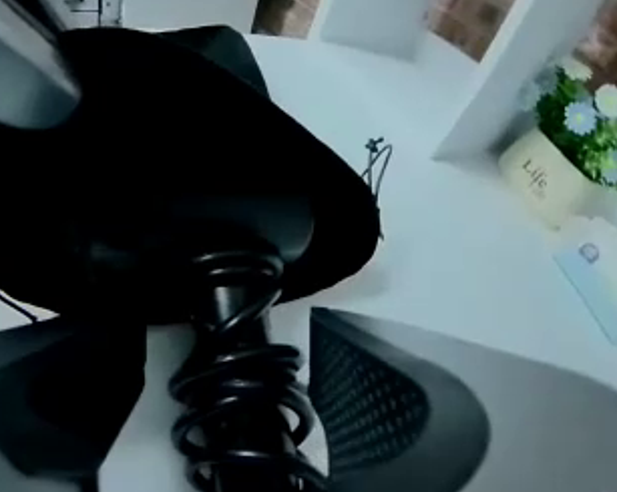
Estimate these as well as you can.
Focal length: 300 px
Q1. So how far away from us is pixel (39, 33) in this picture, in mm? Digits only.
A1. 47

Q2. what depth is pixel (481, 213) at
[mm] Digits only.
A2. 324

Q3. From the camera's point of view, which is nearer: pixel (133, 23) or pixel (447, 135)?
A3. pixel (447, 135)

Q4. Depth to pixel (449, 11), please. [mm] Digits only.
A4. 507

